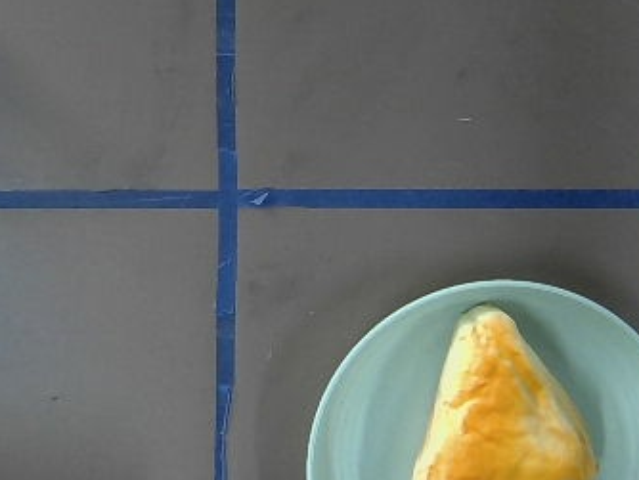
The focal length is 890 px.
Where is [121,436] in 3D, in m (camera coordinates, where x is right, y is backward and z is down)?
(-0.108, -0.481, 0.108)

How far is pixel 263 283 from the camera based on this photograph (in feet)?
1.574

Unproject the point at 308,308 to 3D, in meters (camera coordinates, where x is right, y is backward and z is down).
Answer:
(-0.006, -0.484, 0.037)

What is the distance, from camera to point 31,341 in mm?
470

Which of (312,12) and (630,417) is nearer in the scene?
(312,12)

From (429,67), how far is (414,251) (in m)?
0.098

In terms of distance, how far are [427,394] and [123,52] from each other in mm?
245

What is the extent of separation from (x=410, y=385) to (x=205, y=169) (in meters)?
0.159

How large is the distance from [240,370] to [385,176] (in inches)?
5.13

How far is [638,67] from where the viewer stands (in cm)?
48.7

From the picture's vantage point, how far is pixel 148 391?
48.0cm

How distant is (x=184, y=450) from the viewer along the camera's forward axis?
486 mm

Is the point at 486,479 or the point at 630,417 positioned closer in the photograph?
the point at 486,479

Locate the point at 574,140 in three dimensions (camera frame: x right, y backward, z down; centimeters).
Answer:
(13.4, -48.9, -5.3)

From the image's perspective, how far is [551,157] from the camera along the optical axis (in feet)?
1.602

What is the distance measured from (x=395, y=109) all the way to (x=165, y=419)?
0.208 meters

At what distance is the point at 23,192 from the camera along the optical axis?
460 millimetres

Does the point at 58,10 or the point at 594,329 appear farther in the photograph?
the point at 594,329

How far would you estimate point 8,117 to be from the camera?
0.454 metres

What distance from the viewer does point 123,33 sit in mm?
456
